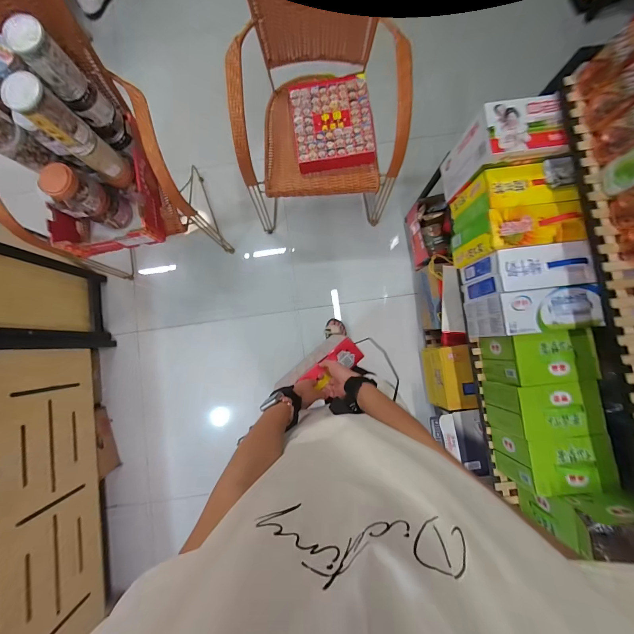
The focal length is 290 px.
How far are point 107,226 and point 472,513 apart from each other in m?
1.246

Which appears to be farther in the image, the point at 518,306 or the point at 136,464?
the point at 136,464

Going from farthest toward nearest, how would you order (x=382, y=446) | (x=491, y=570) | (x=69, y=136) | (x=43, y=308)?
1. (x=43, y=308)
2. (x=69, y=136)
3. (x=382, y=446)
4. (x=491, y=570)

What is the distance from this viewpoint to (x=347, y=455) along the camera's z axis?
0.330m

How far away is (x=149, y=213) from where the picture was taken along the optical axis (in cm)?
96.3

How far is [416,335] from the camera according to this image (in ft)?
4.554

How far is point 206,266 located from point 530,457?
1480 millimetres

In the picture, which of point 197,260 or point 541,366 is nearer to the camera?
point 541,366

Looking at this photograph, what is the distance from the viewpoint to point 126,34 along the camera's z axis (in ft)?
5.297

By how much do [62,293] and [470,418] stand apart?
171.0 cm

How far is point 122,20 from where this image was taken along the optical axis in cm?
161.5

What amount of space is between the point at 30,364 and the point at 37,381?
0.210 ft

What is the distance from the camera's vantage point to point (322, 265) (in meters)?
1.655

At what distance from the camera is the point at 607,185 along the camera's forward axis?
645 mm

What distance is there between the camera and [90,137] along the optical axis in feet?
2.554

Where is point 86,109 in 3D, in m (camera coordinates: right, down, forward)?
(-0.627, -0.566, 0.795)

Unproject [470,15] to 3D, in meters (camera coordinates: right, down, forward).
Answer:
(0.851, -1.668, 1.616)

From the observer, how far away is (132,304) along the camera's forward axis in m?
1.433

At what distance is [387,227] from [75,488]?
1.785 meters

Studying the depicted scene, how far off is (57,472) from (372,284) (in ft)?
5.276

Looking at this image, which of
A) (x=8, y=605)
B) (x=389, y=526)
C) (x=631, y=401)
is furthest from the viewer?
(x=8, y=605)

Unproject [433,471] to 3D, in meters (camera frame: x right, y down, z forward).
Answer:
(0.106, 0.141, 0.266)

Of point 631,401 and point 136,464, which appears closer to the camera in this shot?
point 631,401
